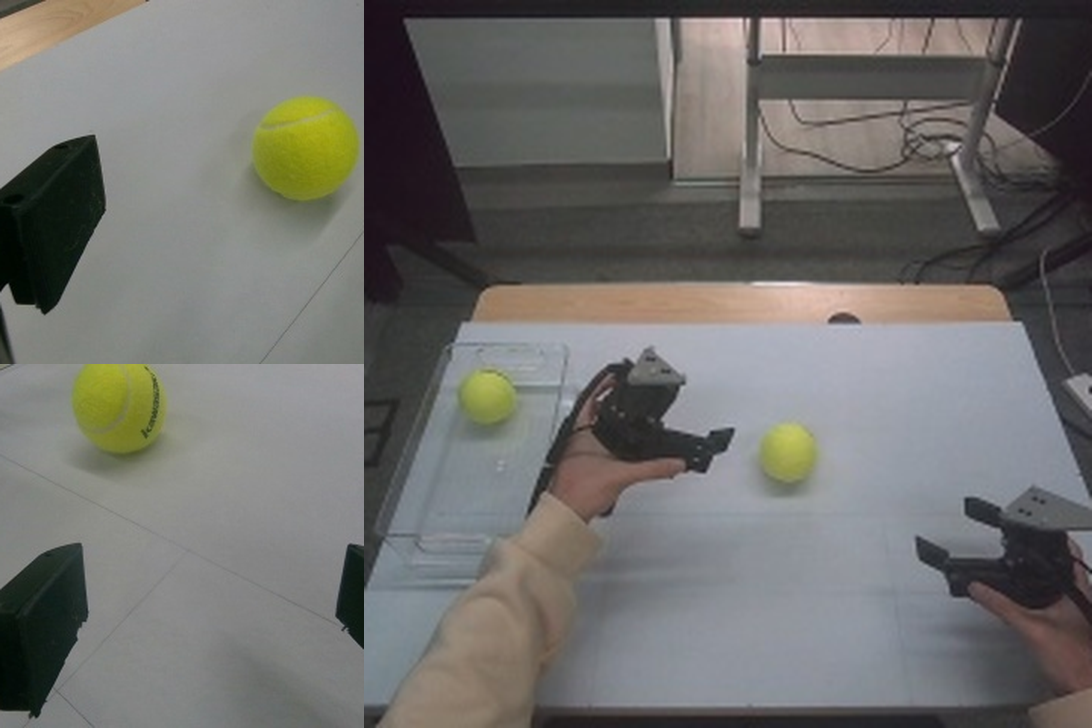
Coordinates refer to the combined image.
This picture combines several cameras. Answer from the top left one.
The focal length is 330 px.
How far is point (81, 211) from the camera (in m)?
0.09
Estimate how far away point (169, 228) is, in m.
0.22
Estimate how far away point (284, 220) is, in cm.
22.5
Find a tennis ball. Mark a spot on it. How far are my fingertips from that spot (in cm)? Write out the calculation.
Where the fingertips would meet: at (231, 167), depth: about 10.8 cm
Tennis ball: at (305, 146), depth: about 18.7 cm
Ahead = object depth - fingertip depth = 18.7 - 10.8 = 7.9 cm
Right of the fingertips: about 4.6 cm
Down from the fingertips: about -1.6 cm
Straight-line distance = sqrt(ahead^2 + right^2 + down^2) = sqrt(7.9^2 + 4.6^2 + (-1.6)^2) = 9.3 cm
